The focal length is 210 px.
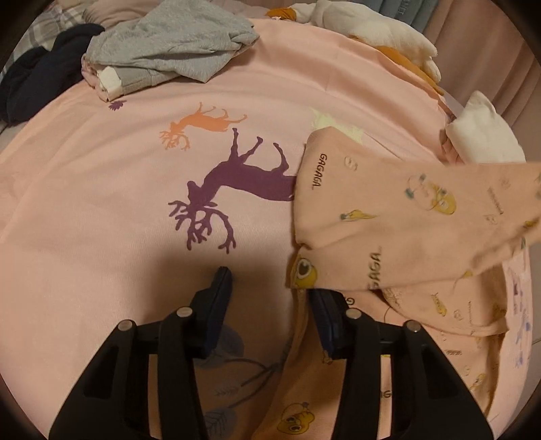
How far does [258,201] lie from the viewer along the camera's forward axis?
13.9cm

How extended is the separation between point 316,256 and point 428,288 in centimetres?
9.0

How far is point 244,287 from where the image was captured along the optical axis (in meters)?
0.108

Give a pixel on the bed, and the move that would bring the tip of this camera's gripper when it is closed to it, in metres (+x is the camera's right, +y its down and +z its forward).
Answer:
(101, 210), offset (-0.111, -0.043, -0.027)

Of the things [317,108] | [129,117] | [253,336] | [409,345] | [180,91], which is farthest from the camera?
[317,108]

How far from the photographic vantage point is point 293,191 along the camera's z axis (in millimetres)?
150

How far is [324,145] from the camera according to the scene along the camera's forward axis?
0.550 ft

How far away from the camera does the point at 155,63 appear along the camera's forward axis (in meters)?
0.170

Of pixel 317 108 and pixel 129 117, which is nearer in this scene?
pixel 129 117

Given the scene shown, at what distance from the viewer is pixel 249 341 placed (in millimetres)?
93

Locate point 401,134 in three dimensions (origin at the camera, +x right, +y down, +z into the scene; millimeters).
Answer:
(207, -140, 261)

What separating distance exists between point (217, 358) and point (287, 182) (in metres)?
0.125

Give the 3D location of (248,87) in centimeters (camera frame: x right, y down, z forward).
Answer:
(-2.9, -17.1, 22.1)

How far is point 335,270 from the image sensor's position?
10.0cm

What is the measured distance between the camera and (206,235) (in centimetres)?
11.7

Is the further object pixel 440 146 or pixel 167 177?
pixel 440 146

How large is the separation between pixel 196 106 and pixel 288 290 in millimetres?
190

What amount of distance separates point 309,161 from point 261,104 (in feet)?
0.330
